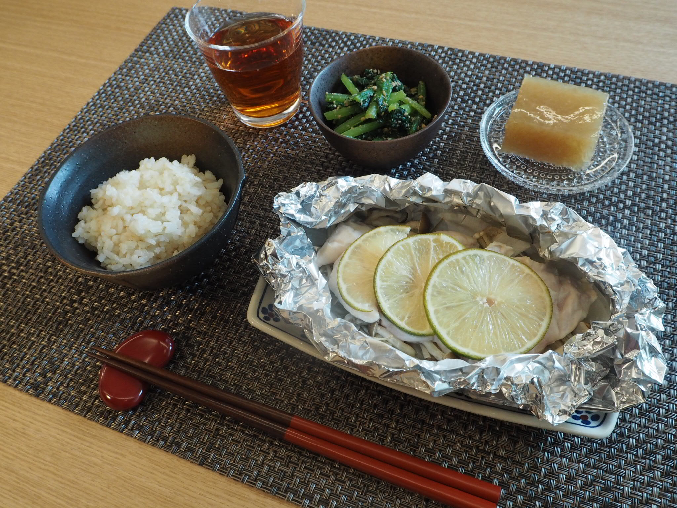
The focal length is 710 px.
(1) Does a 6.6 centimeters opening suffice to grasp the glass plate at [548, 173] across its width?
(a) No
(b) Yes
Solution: a
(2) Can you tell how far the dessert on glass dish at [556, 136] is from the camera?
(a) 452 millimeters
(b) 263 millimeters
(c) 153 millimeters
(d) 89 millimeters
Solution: a
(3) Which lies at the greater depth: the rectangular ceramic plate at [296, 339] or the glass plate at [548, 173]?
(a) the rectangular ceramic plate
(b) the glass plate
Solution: b
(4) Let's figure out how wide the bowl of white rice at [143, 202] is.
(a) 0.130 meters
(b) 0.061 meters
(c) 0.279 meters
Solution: a
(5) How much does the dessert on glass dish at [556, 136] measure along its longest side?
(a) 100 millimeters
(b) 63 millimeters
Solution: a
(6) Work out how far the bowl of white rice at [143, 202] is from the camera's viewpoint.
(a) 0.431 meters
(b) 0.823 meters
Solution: a
